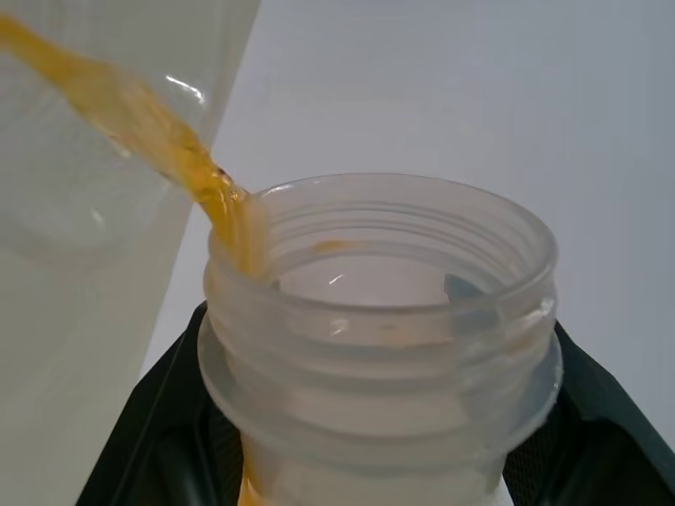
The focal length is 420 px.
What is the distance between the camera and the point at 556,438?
6.4 centimetres

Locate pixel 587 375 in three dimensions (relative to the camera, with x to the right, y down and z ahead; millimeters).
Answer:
(43, 21, 69)

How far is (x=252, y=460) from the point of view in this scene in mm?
69

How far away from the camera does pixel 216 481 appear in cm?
6.6

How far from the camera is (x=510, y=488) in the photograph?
72 mm

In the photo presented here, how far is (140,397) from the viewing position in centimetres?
6.4

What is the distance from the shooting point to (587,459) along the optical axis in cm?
6.3

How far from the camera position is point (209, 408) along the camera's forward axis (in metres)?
0.06

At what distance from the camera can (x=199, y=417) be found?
6.1 cm

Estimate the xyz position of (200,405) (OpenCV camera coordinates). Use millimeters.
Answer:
(-20, 23, 63)

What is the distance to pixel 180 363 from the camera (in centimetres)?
6.8
